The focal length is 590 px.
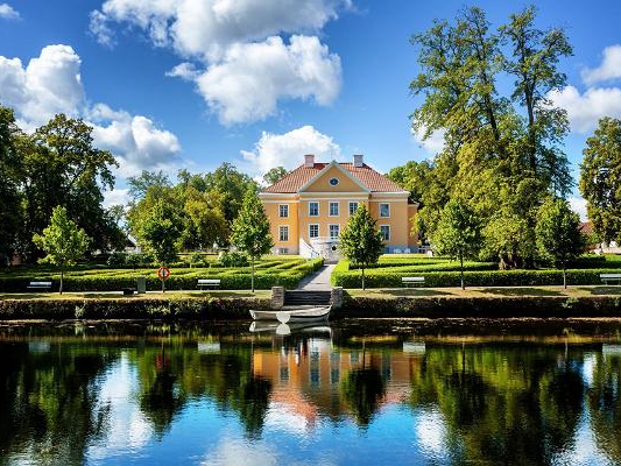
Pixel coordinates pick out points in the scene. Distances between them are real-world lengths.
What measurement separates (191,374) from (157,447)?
216 inches

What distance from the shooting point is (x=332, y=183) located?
197ft

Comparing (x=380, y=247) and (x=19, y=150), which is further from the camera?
(x=19, y=150)

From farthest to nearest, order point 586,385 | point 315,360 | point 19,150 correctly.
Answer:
point 19,150, point 315,360, point 586,385

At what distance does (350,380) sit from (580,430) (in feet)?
18.7

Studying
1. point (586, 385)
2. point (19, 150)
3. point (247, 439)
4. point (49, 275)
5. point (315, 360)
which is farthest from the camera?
point (19, 150)

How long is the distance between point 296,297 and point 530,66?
18123 mm

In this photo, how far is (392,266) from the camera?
36.8 metres

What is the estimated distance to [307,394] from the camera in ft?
44.3

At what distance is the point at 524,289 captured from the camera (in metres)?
28.9

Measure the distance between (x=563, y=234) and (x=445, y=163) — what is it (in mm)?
10033

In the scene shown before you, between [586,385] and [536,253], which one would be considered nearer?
[586,385]

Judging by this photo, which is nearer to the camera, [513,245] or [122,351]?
[122,351]

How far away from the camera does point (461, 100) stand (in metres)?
33.8

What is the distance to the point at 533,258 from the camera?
108 feet

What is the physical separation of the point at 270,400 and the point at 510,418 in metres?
5.04

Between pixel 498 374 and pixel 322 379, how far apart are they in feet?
14.8

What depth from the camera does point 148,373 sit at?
52.3 ft

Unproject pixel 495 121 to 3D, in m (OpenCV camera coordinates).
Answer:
(10.85, -6.51, 34.35)

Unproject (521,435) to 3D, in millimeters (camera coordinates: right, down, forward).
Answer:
(3723, 3568, 10350)

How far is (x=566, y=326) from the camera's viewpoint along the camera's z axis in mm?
23420

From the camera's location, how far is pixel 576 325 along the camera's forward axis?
23743mm

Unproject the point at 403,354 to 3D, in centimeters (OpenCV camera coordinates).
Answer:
(286, 373, 1802)
